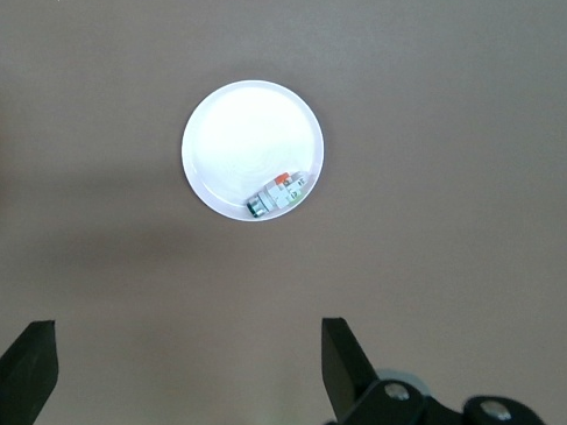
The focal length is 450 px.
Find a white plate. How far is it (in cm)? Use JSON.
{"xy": [254, 132], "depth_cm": 59.6}
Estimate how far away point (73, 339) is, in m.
0.649
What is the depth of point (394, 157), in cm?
59.7
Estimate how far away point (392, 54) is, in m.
0.578
